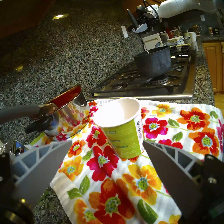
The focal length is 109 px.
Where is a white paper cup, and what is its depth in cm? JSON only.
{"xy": [120, 125], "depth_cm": 15.7}
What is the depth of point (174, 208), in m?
0.110
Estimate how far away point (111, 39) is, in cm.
82.9
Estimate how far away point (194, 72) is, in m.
0.397
